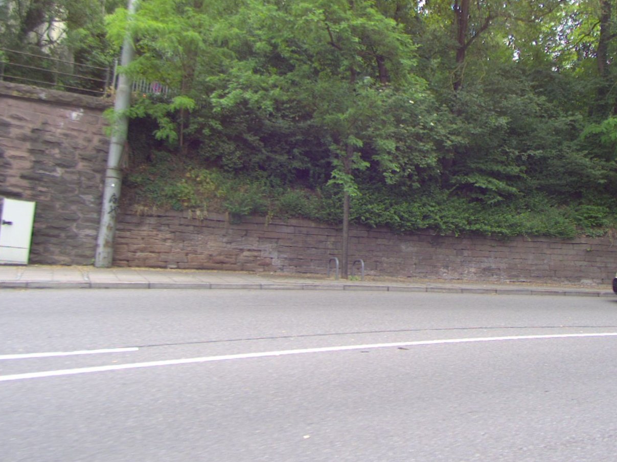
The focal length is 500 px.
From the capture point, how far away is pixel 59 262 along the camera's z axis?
12.0 metres

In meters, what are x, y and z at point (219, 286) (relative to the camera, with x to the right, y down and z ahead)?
(-1.72, 1.05, 9.91)

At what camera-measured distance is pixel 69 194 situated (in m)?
12.5

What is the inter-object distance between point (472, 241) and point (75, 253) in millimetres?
11617

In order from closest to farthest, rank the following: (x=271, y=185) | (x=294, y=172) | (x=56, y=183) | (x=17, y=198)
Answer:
1. (x=17, y=198)
2. (x=56, y=183)
3. (x=271, y=185)
4. (x=294, y=172)

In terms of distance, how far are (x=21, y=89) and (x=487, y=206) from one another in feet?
44.8

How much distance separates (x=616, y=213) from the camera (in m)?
17.4

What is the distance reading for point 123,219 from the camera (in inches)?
517

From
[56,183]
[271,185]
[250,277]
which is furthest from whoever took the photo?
[271,185]

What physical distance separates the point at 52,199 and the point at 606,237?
1706 centimetres

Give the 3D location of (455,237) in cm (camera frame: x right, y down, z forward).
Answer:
(480, 20, 1619)

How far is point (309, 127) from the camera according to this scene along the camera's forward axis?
15.5m

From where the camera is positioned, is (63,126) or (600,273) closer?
(63,126)

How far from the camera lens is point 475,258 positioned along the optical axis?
16.2m

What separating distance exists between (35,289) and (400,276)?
865cm

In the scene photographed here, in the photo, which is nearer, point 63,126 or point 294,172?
point 63,126

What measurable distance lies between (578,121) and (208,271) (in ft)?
47.1

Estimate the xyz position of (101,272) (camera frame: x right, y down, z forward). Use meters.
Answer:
(-4.00, 0.78, 10.00)

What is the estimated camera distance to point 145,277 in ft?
31.6

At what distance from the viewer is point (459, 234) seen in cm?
1619

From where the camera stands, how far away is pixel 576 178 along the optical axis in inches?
694

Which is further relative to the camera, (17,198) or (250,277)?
(17,198)

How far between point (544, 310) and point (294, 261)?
7.35 meters
